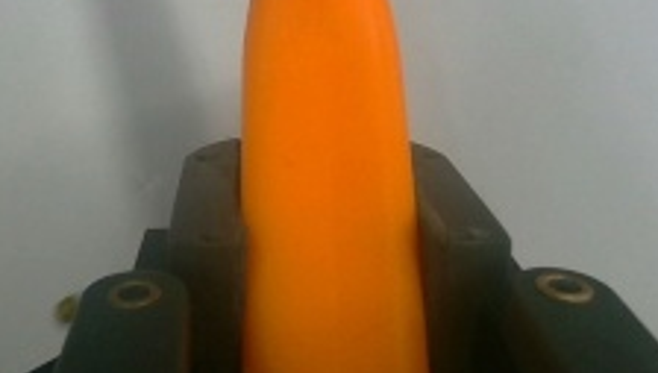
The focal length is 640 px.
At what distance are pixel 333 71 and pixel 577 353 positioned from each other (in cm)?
4.6

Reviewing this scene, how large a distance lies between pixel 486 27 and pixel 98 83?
10.5cm

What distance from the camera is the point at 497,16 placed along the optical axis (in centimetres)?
18.4

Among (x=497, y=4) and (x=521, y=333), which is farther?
(x=497, y=4)

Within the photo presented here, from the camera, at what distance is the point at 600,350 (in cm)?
6.5

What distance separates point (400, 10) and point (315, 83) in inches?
3.79

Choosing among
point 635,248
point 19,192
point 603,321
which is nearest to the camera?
point 603,321

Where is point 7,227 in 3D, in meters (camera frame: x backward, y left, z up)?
(-0.132, 0.070, -0.009)

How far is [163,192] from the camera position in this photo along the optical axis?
5.64 inches

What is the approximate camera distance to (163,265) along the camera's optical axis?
8.4 centimetres

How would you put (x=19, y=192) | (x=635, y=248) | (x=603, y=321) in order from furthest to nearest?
(x=635, y=248), (x=19, y=192), (x=603, y=321)

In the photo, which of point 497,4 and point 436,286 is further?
point 497,4

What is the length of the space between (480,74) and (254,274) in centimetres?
11.5

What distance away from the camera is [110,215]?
13.8cm

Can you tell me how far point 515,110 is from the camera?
0.577 ft

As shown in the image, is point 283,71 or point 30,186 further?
point 30,186

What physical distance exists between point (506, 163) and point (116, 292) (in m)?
0.122

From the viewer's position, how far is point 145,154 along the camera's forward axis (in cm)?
14.5

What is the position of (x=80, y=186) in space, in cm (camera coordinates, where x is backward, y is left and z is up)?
(-13.9, 5.6, 0.0)

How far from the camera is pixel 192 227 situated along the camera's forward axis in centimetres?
8.0

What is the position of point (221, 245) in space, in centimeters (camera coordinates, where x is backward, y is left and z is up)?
(-7.6, 1.3, -0.7)

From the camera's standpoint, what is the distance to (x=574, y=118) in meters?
0.180
